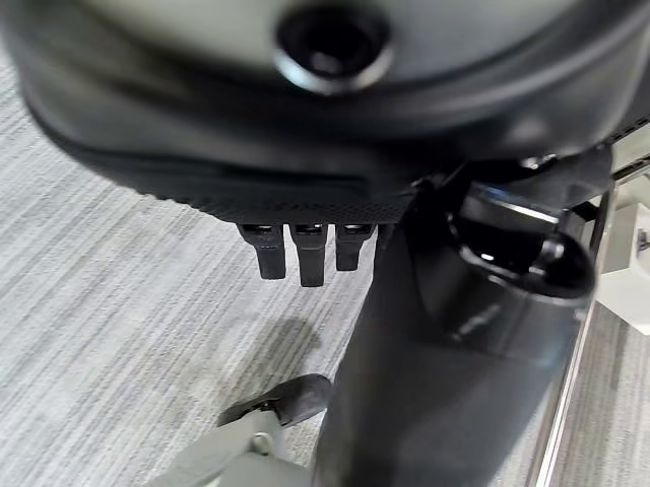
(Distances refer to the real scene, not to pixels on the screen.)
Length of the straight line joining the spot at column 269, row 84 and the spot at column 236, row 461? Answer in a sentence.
Taking depth into account, the spot at column 269, row 84 and the spot at column 236, row 461 are 30.1 cm apart.
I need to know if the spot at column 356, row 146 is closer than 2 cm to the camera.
No.
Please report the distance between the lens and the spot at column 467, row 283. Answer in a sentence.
From the lens, the spot at column 467, row 283 is about 5.7 cm away.
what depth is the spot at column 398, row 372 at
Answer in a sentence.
Seen from the camera, the spot at column 398, row 372 lies at a depth of 6.8 cm.
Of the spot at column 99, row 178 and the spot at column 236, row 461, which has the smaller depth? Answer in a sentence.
Between the spot at column 236, row 461 and the spot at column 99, row 178, the nearer to the camera turns out to be the spot at column 236, row 461.
